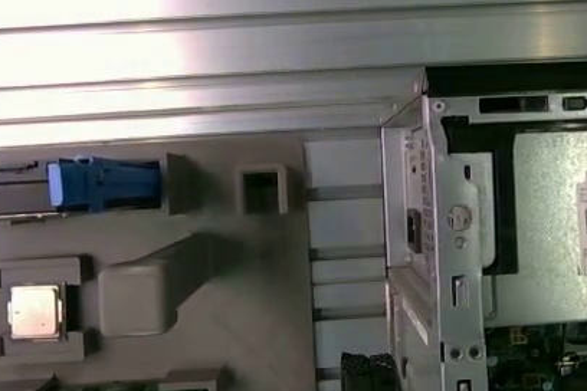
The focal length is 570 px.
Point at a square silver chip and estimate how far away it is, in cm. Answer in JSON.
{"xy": [36, 306], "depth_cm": 35.4}
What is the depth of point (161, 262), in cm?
24.0
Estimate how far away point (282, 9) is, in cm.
38.3
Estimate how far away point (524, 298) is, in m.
0.222
